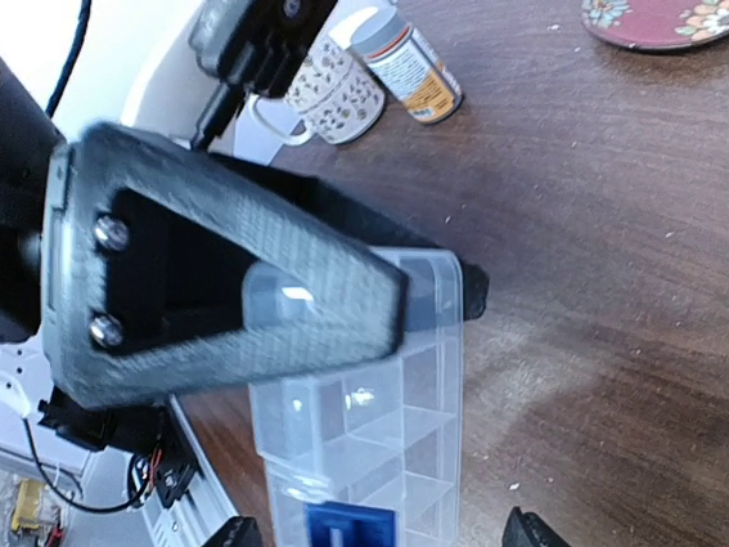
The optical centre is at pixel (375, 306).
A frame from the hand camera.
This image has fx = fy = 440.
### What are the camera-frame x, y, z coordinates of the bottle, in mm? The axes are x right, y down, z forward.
(14, -211, 316)

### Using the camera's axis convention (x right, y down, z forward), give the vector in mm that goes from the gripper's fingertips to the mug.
(-45, -269, 319)

